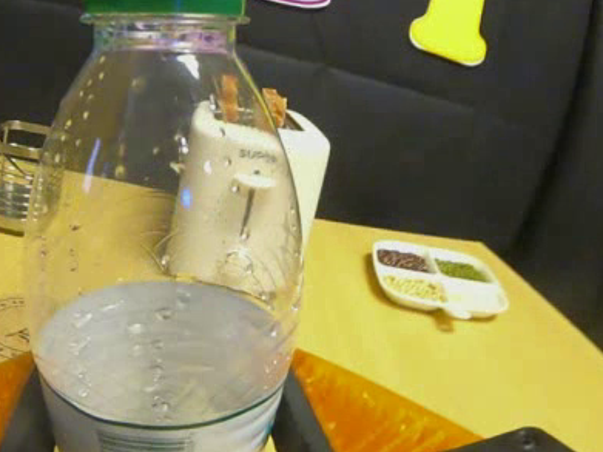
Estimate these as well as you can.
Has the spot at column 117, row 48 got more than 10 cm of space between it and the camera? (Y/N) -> N.
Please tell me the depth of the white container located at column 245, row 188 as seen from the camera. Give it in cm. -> 9.5 cm.
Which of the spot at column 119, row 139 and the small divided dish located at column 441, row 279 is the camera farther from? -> The small divided dish located at column 441, row 279.
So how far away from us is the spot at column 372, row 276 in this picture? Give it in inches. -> 21.7 in.
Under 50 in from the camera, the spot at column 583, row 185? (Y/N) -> Y.
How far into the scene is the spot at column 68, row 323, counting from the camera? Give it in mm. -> 94 mm.
